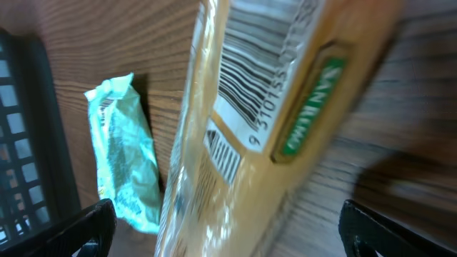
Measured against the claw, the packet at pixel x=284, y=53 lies right.
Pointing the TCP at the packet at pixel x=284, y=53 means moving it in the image up.
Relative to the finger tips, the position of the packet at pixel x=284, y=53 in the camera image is higher.
